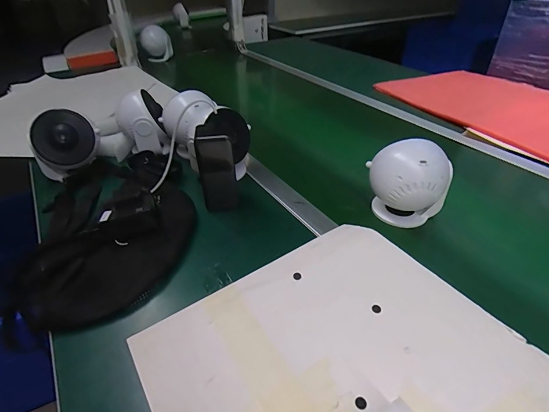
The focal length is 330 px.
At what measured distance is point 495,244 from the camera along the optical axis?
1.095 metres

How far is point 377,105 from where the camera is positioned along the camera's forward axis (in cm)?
84.4

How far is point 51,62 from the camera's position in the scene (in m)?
1.281

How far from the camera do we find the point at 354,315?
0.385m

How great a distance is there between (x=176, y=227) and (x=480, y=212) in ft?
3.450

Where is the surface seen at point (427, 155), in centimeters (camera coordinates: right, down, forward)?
(20.3, -6.7, 44.1)

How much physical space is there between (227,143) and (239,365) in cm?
29.4

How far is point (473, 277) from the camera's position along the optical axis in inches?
44.42

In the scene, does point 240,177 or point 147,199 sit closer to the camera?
point 147,199

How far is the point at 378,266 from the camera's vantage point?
1.430 ft

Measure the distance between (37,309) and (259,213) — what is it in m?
0.309

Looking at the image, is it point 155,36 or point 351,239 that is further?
point 155,36

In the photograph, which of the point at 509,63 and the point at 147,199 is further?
the point at 509,63

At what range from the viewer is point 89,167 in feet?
2.046

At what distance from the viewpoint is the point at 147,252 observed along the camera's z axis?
1.507 ft

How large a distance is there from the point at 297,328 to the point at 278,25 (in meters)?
2.030

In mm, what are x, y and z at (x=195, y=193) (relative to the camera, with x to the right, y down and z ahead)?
(-141, -22, 589)

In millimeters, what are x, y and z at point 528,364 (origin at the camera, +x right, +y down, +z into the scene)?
(252, 157, 331)

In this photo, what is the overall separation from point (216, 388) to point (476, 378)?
0.824ft

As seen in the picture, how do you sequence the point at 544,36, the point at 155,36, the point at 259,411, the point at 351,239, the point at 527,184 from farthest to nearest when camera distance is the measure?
1. the point at 155,36
2. the point at 527,184
3. the point at 544,36
4. the point at 351,239
5. the point at 259,411

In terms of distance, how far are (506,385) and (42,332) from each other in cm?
48.7

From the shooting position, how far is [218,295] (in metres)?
0.406

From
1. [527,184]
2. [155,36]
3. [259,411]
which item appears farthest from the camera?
[155,36]
